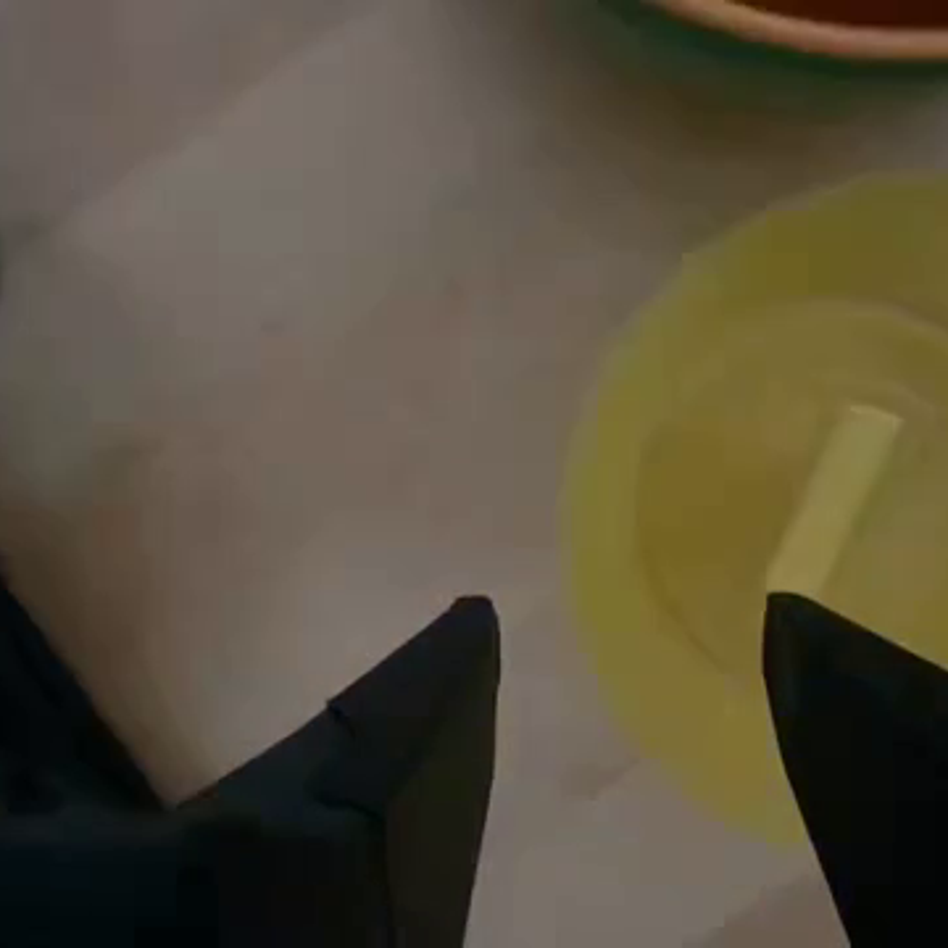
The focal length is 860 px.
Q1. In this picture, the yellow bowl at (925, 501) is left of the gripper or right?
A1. Right

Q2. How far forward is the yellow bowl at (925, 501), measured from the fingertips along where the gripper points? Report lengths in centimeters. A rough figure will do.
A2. 8 centimeters

